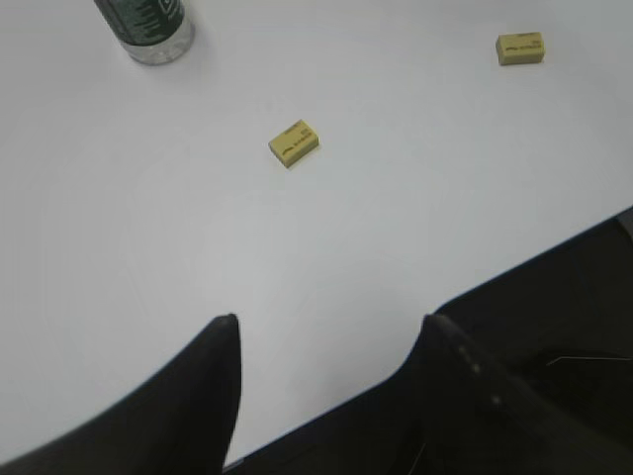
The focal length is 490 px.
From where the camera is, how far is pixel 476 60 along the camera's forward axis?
1.269 feet

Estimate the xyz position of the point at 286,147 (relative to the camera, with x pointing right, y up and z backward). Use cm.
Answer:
(-2.2, 5.2, -35.5)

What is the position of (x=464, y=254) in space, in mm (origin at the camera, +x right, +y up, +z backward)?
(99, -24, -328)

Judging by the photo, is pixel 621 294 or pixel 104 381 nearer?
pixel 104 381

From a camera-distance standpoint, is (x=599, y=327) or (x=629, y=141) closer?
(x=629, y=141)

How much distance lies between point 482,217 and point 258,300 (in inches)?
6.43

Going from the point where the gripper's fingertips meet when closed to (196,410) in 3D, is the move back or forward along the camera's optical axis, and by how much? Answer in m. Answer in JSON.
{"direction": "back", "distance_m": 0.035}

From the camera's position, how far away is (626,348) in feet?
3.066

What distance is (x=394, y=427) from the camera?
90.6 centimetres

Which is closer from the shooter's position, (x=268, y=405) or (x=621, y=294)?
(x=268, y=405)

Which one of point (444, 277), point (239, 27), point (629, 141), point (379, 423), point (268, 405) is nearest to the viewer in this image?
point (268, 405)

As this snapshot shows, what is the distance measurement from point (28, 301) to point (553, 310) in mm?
929

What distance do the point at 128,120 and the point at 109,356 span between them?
181mm

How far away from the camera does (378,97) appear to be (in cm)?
37.9

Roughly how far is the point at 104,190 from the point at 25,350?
0.392 feet

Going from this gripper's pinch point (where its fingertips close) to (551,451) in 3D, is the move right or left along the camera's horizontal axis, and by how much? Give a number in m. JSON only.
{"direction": "right", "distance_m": 0.029}

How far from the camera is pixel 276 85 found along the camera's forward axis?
0.389 metres

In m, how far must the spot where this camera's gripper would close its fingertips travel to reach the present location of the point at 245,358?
0.203

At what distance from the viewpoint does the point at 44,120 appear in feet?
1.276

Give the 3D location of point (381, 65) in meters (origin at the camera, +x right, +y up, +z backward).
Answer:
(0.052, 0.123, -0.391)

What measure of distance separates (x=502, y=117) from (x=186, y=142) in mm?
240

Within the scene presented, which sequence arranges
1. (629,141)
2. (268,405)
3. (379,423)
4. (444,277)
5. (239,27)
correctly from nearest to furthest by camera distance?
(268,405) < (444,277) < (629,141) < (239,27) < (379,423)

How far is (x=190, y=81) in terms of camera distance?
1.298 feet

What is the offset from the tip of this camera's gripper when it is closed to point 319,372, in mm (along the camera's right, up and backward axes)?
(-1, -60, -185)

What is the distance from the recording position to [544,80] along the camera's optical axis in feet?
1.235

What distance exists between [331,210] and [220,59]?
16.5cm

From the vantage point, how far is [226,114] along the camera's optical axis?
1.252ft
